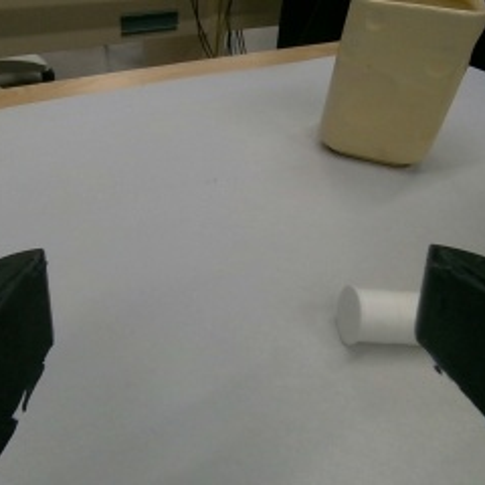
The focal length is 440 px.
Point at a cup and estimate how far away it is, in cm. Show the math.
Pixel: (409, 39)
Endpoints: (336, 58), (455, 88)
Apparent span = sqrt((455 - 336)**2 + (88 - 58)**2) = 123 px
Real span ~ 7.9 cm
Distance = focal length * real span / apparent span = 440 * 7.9 / 123 = 28.3 cm
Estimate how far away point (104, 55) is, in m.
2.178
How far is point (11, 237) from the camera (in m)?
0.251
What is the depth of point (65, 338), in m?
0.200
